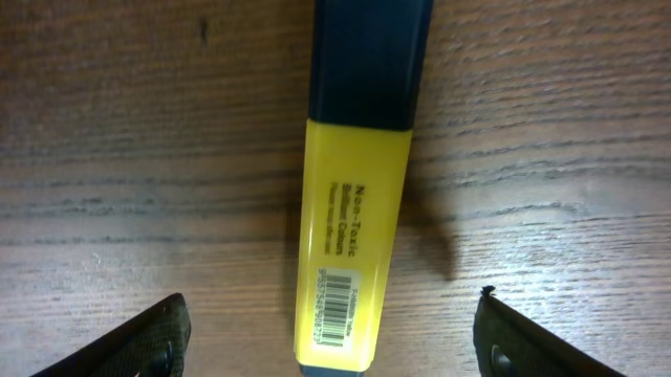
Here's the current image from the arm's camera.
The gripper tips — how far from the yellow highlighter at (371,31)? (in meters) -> The gap is 0.072 meters.
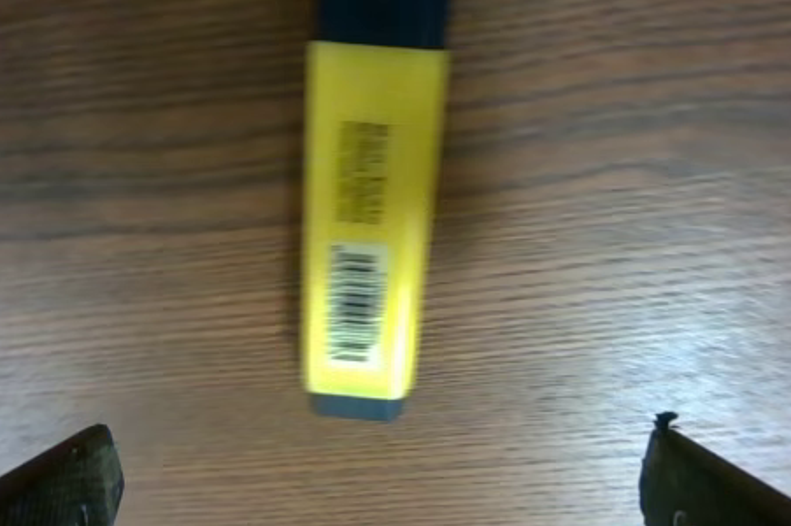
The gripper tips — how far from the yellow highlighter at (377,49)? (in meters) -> The gap is 0.071 meters.
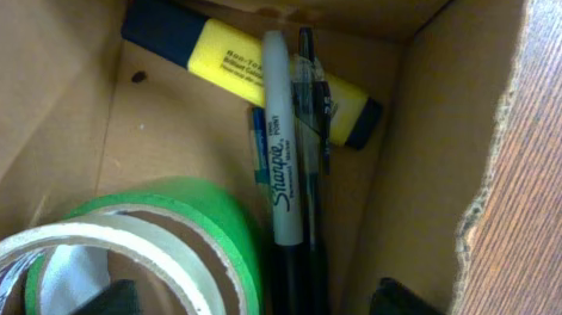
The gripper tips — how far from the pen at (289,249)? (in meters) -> The gap is 0.067 meters.
